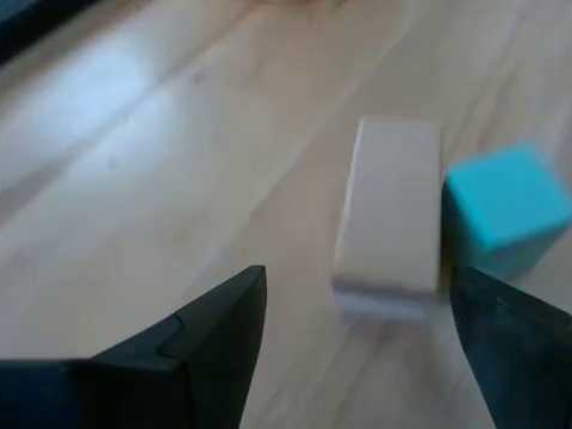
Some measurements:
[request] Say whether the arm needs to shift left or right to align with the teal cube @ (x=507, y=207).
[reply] right
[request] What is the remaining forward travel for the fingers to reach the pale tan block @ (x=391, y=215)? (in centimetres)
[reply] 1.3
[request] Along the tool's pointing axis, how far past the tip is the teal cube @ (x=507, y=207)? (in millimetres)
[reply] 12
